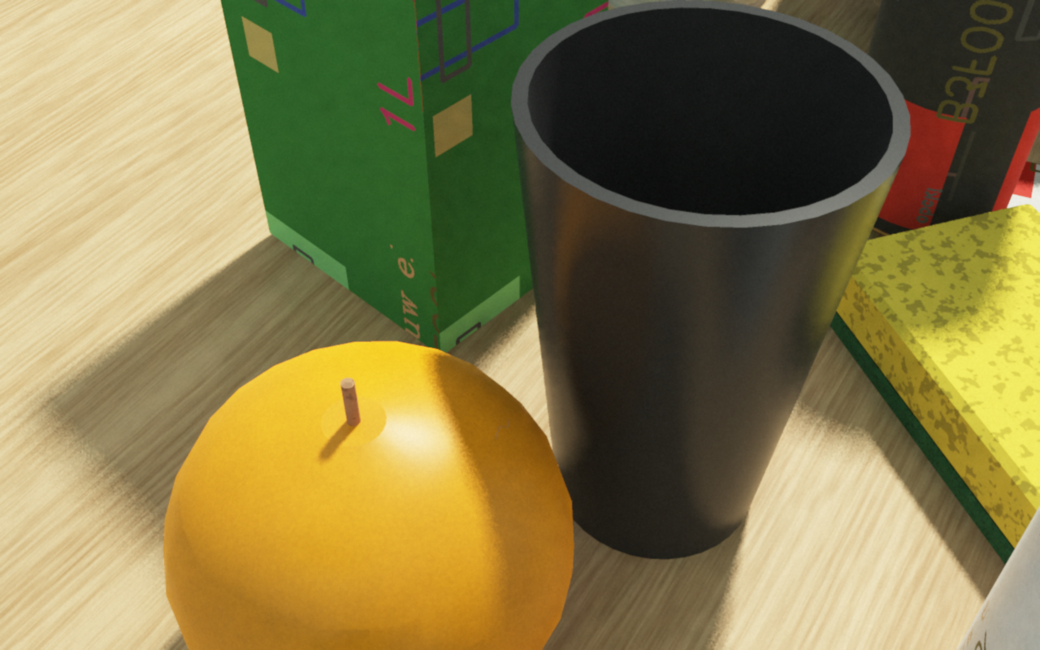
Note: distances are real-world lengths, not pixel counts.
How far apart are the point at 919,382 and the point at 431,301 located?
0.128 m

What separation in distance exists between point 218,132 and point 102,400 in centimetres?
12.4

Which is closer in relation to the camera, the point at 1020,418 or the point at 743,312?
the point at 743,312

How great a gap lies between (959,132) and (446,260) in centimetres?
14.8

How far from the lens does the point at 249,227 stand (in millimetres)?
350

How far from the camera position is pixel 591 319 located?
0.673 ft

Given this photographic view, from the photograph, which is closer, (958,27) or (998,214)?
(958,27)

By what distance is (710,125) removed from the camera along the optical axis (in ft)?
0.788

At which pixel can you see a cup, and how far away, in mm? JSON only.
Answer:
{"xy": [682, 294], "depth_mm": 189}

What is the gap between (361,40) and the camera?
0.253m

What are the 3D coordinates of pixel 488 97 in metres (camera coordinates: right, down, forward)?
(-0.008, -0.055, 0.266)

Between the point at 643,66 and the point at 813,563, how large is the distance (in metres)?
0.124

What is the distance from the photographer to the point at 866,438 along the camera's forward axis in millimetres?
290

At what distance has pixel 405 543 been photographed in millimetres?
186

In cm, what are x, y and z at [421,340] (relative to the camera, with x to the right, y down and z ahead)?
(-2.8, 0.4, 31.2)

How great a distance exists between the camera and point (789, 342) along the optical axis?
205mm

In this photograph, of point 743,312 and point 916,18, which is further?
point 916,18

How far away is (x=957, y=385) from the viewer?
0.269 meters
